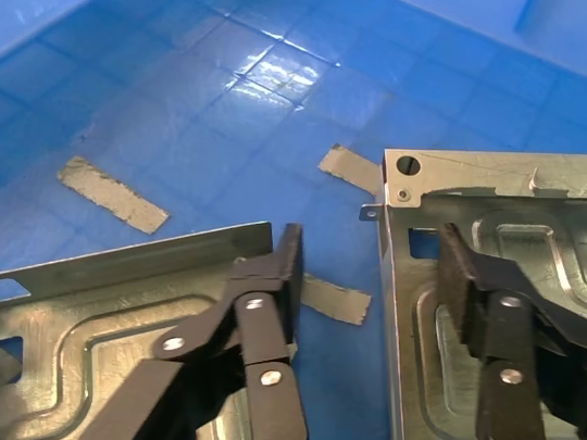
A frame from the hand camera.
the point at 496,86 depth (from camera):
0.266m
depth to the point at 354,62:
0.275m
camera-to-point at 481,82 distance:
0.268m
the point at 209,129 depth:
0.247m
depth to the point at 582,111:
0.257m
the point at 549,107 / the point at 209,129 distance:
0.190m
